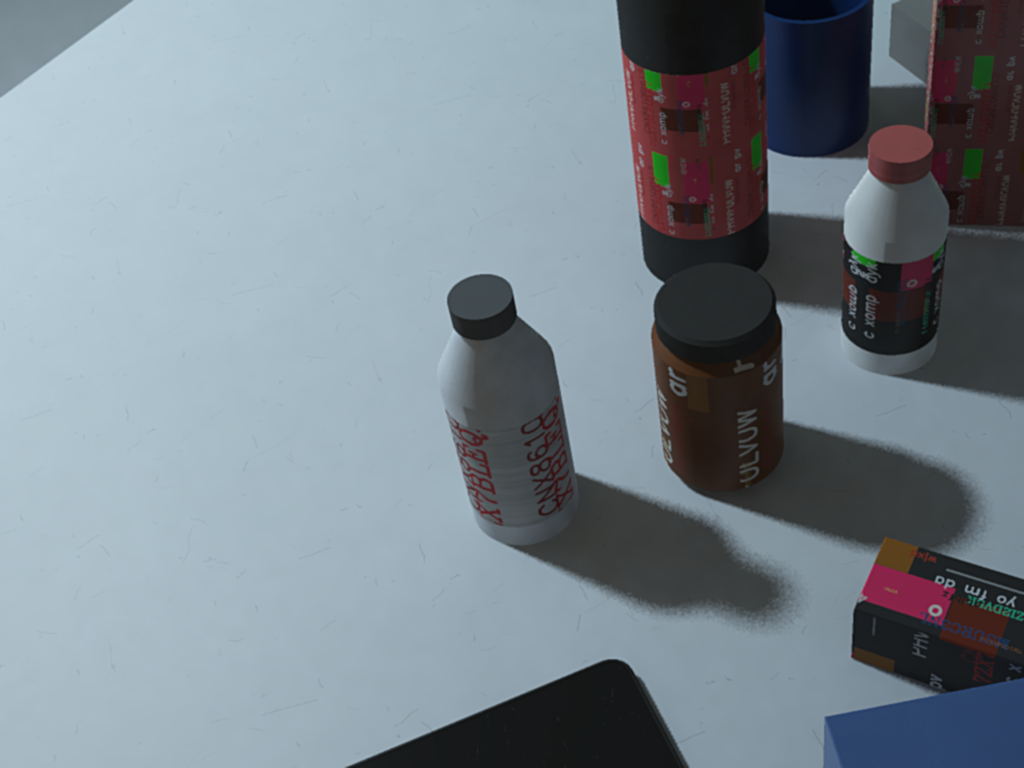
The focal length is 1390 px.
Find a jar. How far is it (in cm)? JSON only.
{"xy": [719, 376], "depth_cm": 64.4}
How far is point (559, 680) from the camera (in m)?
0.64
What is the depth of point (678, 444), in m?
0.69
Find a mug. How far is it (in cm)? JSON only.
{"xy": [817, 74], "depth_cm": 84.2}
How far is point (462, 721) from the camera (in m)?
0.63
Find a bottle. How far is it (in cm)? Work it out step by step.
Pixel: (894, 255)
Edge pixels: (843, 248), (945, 251)
Size in pixels = sqrt((945 - 843)^2 + (251 - 248)^2) = 102 px
Actual size: about 5.0 cm
Depth = focal length * actual size / size in pixels = 1390 * 5.0 / 102 = 68.1 cm
